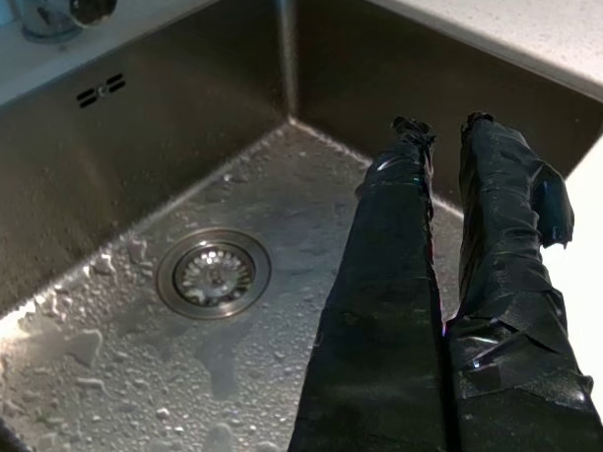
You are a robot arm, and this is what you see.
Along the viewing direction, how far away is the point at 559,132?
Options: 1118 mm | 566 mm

566 mm

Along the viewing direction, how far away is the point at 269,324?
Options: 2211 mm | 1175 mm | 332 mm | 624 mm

624 mm

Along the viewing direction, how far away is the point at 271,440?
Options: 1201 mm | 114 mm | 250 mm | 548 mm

548 mm

